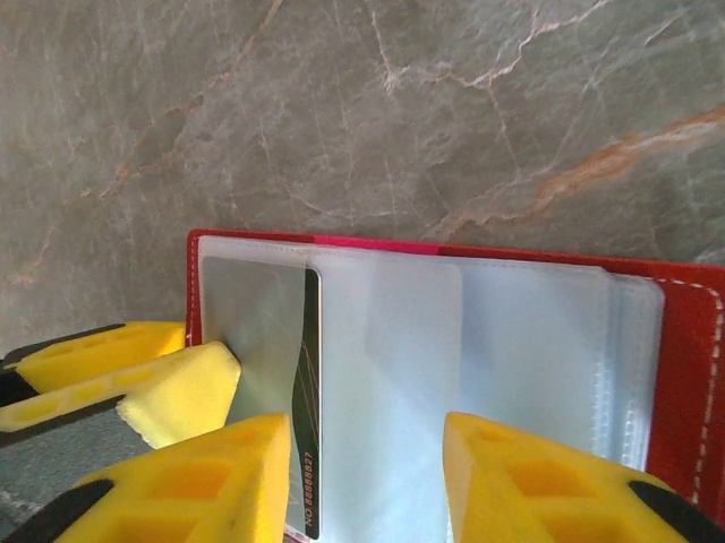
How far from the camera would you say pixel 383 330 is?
0.112 metres

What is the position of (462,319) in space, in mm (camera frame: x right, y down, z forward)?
(22, 12, 100)

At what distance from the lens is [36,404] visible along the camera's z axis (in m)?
0.119

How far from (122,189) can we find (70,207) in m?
0.063

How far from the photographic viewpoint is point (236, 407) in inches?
5.98

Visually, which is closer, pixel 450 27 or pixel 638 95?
pixel 638 95

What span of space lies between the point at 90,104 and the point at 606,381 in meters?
0.250

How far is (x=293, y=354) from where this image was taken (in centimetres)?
13.1

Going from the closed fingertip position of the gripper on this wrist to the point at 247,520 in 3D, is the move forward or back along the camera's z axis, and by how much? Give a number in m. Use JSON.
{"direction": "back", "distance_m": 0.029}

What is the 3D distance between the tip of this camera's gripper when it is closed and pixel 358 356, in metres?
0.027

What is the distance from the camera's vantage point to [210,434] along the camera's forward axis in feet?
0.259

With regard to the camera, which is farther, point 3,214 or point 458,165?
point 3,214

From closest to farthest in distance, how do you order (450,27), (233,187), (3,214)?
(450,27)
(233,187)
(3,214)

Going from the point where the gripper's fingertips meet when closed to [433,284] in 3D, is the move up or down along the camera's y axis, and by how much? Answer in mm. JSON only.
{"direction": "up", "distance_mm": 31}

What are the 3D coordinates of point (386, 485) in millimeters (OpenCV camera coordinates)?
(5, 58, 117)

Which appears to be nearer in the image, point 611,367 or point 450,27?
point 611,367

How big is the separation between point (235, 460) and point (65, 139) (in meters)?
0.245

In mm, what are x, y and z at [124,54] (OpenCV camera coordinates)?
(-108, -95, 195)

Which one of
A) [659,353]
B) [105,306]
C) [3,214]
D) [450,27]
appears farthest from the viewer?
[3,214]

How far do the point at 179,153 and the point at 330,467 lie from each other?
13.1cm

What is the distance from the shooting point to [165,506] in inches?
2.31

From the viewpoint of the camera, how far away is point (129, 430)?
0.113 metres

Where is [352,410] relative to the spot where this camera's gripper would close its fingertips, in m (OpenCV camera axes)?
(-0.004, 0.004, 0.027)

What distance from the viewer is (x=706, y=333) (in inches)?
3.03

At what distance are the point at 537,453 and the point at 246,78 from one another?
0.139 metres

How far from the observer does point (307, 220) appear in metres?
0.137
